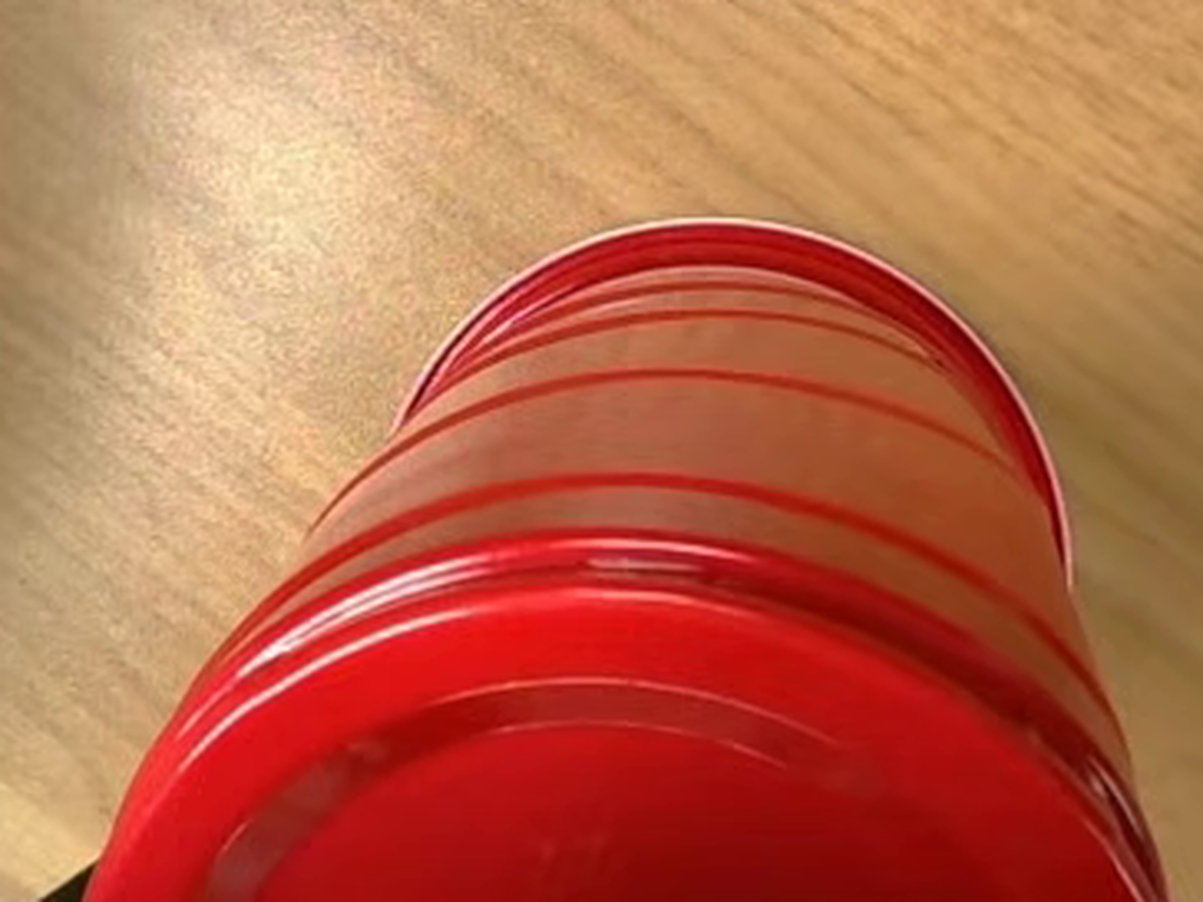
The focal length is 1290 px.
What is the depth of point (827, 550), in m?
0.07
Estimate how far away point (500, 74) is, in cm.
17.2
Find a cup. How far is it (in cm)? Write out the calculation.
Position in the image: (662, 890)
Edge pixels: (173, 720), (1115, 720)
Size in the image = 1115 - 173 = 942 px
Real size: about 5.4 cm
Depth = focal length * real size / size in the image = 1290 * 5.4 / 942 = 7.4 cm
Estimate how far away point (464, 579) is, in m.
0.07
